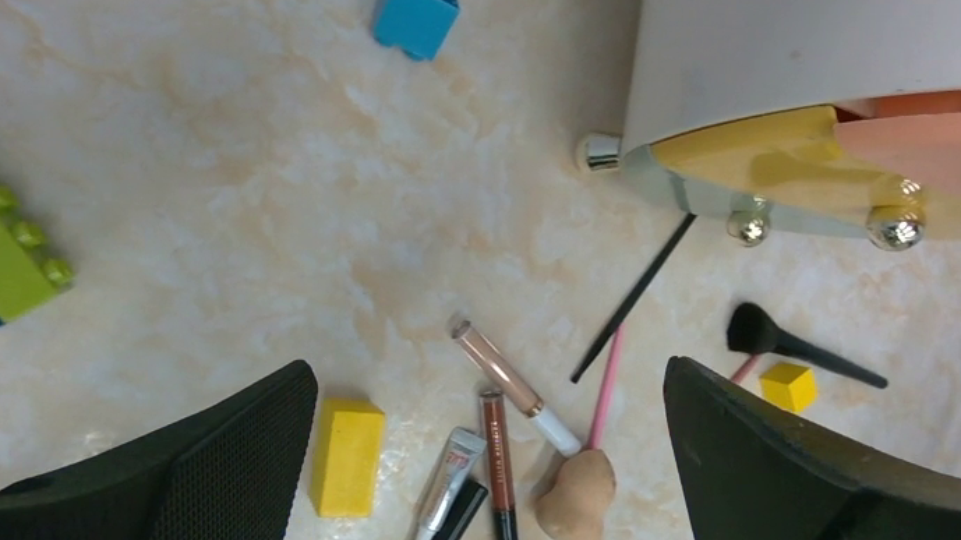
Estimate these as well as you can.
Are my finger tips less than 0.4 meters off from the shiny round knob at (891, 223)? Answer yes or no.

yes

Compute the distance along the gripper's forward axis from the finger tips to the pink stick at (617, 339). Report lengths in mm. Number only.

137

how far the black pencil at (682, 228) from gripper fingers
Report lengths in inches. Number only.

10.9

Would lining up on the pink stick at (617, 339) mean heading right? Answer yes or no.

yes

